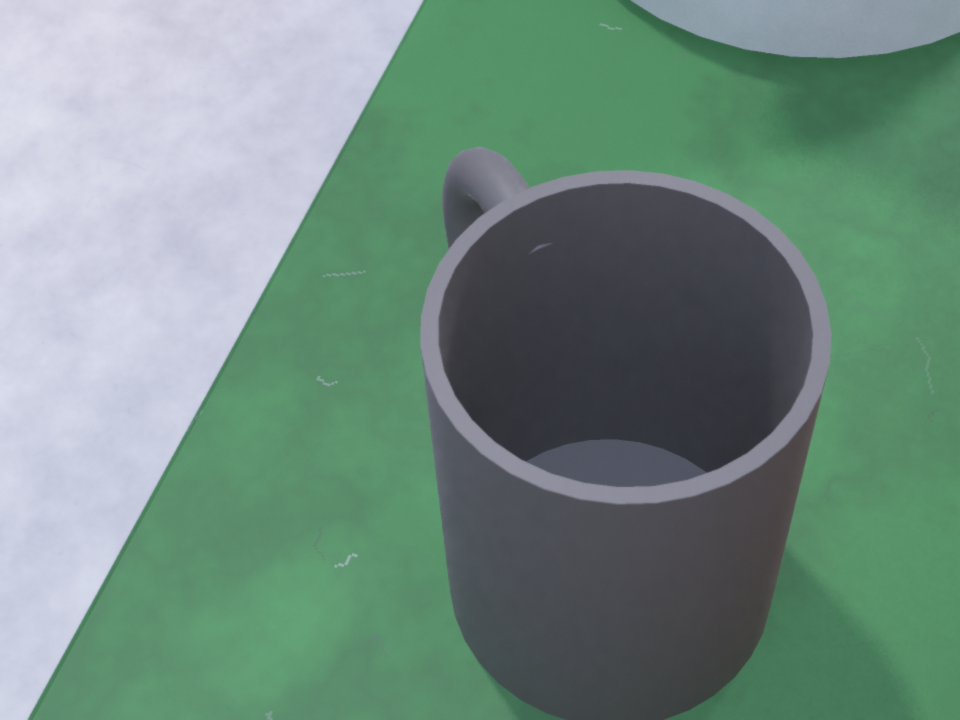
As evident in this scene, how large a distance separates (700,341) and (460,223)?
0.06 m

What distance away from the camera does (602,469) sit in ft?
1.17

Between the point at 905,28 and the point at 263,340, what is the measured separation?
0.597 ft

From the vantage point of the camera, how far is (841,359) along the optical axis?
37.6 cm

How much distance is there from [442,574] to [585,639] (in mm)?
60

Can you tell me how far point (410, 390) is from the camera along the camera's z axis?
375mm

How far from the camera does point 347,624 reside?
0.34 m

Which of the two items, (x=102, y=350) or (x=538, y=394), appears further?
(x=102, y=350)

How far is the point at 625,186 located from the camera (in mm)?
291

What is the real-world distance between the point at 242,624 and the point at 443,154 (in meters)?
0.14

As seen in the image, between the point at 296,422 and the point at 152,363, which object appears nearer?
the point at 296,422

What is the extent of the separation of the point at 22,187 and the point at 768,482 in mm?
1401

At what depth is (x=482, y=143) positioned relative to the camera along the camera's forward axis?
0.42 metres

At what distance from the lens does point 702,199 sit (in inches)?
11.32

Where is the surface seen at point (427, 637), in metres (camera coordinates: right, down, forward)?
(-0.011, 0.058, 0.340)

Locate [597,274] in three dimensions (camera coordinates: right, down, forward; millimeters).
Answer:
(22, -16, 312)

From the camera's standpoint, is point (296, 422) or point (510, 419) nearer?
point (510, 419)

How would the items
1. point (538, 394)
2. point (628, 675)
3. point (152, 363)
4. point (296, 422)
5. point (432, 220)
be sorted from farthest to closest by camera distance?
point (152, 363) > point (432, 220) > point (296, 422) > point (538, 394) > point (628, 675)

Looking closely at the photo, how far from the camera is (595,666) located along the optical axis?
0.30 meters

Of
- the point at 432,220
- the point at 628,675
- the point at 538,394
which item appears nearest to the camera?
the point at 628,675

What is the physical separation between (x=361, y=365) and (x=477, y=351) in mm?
76

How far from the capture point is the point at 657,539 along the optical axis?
0.26 m

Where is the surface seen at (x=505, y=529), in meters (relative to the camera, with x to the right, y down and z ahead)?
(0.004, 0.028, 0.274)
